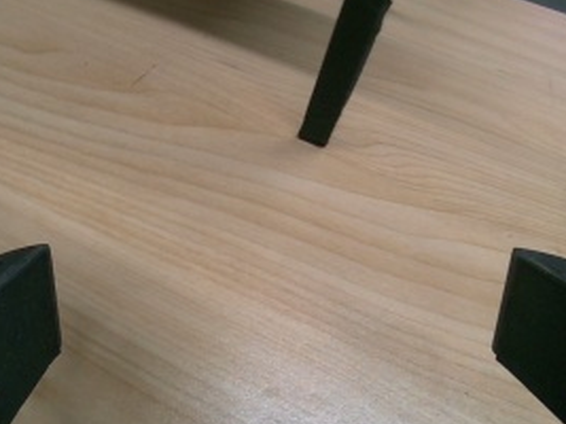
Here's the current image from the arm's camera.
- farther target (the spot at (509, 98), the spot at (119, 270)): the spot at (509, 98)
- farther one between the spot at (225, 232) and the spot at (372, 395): the spot at (225, 232)
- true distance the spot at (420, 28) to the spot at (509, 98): 4.6 inches
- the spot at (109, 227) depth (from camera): 7.5 inches
